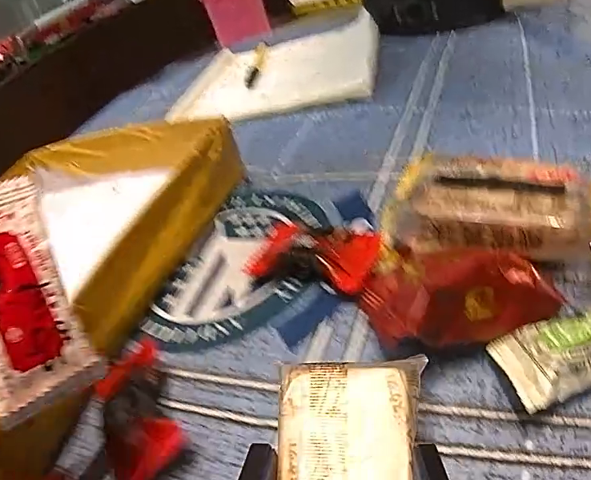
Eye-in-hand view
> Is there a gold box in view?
yes
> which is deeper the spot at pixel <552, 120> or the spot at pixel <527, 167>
the spot at pixel <552, 120>
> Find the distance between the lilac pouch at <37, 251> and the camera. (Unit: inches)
not in this picture
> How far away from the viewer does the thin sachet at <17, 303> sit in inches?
4.9 inches
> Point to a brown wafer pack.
<501, 207>
